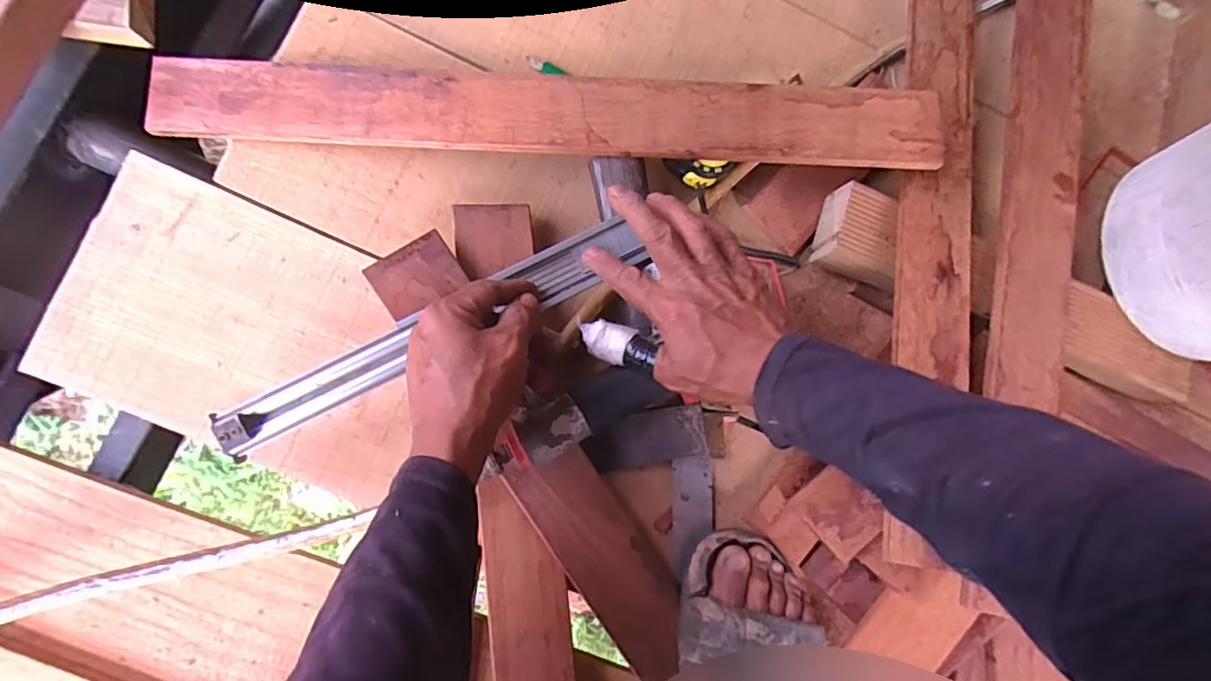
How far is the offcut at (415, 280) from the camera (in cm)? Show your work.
Edges: (379, 298), (454, 255)
Actual span ≈ 6.7 cm
Span in the image = √((454 − 379)² + (298 − 255)²) = 86 px
Focal length ≈ 570 px
Distance = focal length × actual span / span in the image = 570 × 6.7 / 86 = 44.4 cm
